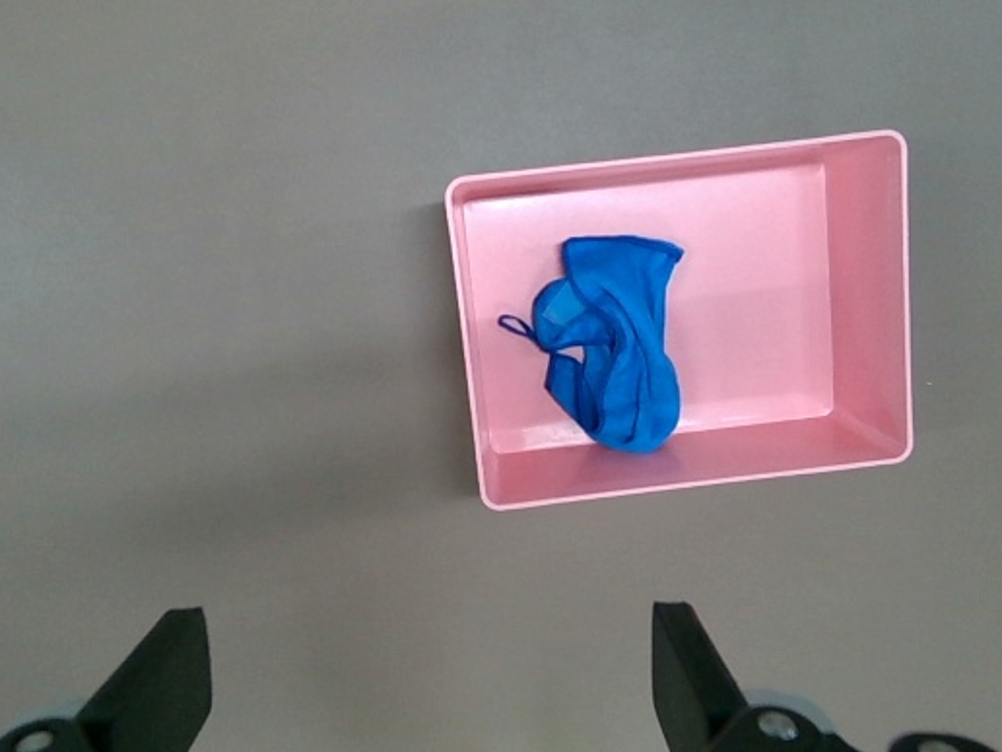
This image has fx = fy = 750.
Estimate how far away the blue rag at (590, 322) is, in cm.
60.8
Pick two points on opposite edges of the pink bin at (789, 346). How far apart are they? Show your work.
True span ~ 33.5 cm
Edge pixels: (465, 345), (907, 296)
Span in pixels = sqrt((907 - 465)**2 + (345 - 296)**2) = 445 px
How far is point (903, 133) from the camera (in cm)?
60.9
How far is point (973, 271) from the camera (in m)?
0.629
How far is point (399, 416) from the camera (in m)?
0.643
